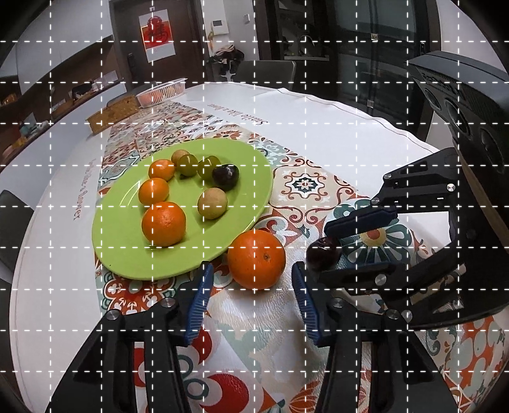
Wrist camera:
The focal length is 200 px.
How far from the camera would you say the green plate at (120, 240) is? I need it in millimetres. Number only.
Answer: 163
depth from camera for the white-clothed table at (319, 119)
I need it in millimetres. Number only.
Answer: 339
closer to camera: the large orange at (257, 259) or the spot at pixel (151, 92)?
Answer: large orange at (257, 259)
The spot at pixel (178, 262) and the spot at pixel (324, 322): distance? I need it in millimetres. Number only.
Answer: 109
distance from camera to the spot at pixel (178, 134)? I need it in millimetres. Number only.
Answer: 355
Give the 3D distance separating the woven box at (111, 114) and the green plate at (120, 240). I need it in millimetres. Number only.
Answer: 830
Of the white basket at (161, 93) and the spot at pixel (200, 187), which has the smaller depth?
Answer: spot at pixel (200, 187)
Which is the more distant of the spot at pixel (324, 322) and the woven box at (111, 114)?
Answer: woven box at (111, 114)
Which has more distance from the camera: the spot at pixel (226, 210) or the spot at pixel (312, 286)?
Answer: spot at pixel (226, 210)
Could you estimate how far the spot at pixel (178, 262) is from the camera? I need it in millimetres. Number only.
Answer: 135
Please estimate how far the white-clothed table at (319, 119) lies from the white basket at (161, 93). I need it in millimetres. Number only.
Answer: 704
